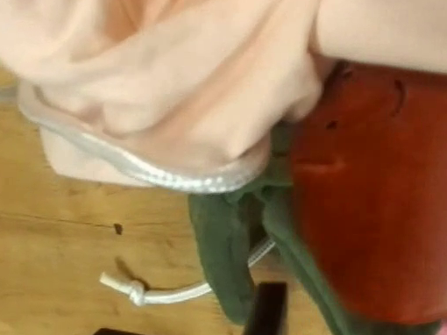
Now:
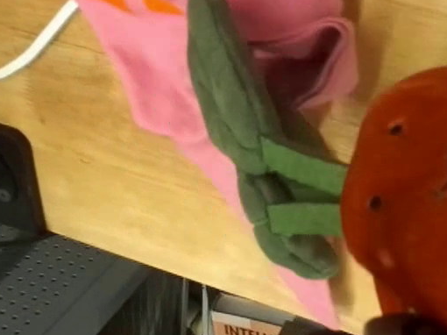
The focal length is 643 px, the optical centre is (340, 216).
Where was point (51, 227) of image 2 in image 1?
out of view
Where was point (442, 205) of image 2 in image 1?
moved
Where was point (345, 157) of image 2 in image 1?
out of view
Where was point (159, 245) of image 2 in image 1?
out of view
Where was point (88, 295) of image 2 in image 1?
out of view
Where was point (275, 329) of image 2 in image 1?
out of view
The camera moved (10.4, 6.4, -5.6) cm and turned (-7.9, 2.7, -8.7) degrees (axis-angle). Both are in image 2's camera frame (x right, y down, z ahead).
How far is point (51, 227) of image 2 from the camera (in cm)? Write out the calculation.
Match in image 1: out of view, so can't triangulate
Depth by eye ≈ 45.2 cm
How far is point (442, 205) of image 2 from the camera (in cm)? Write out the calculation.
Match in image 1: it moved, so can't triangulate
Depth by eye ≈ 12.7 cm
